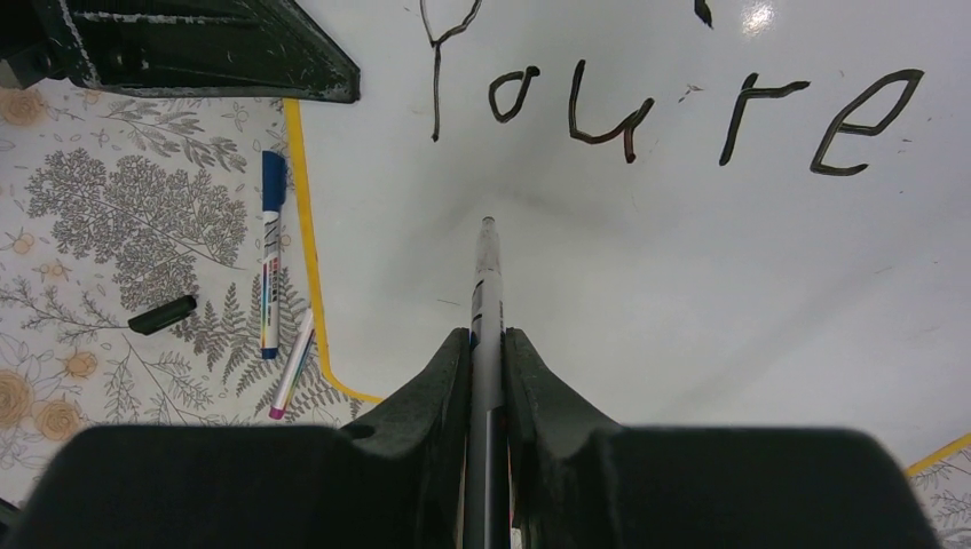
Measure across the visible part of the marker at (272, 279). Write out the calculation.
Physical size ≈ 14.0 cm
Edge pixels: (272, 358), (274, 152)
Apparent size = √((274 - 272)² + (358 - 152)²) = 206 px
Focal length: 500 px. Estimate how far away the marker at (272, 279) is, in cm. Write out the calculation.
Distance from the camera = focal length · physical size / apparent size = 500 · 14.0 / 206 = 34.0 cm
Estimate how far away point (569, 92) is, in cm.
16.2
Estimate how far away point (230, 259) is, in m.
0.340
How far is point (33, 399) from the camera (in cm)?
33.2
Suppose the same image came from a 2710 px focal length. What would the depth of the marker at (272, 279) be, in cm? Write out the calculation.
Distance from the camera = focal length · physical size / apparent size = 2710 · 14.0 / 206 = 184.2 cm
